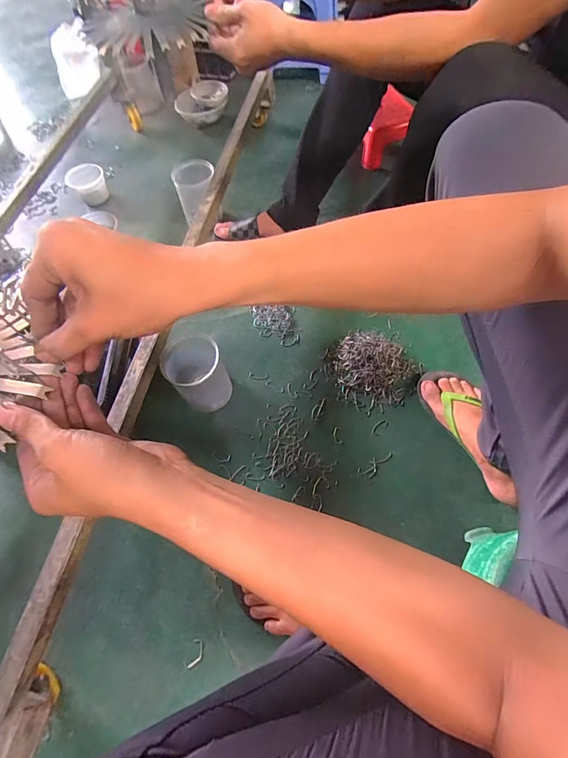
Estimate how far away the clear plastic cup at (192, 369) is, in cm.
73.1
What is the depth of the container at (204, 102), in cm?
121.4
